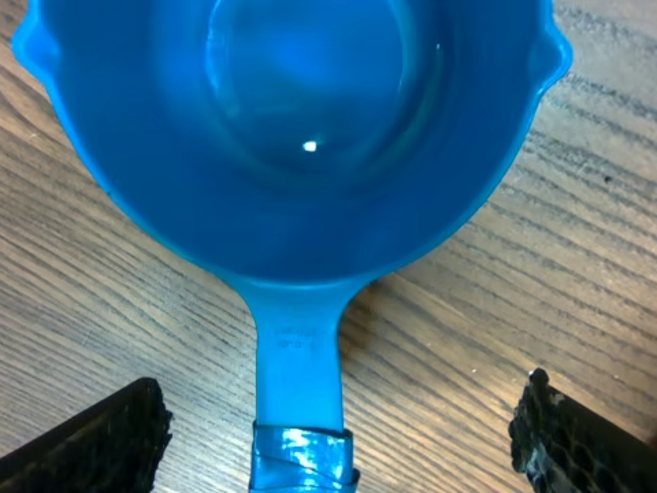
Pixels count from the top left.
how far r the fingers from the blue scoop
7.5cm
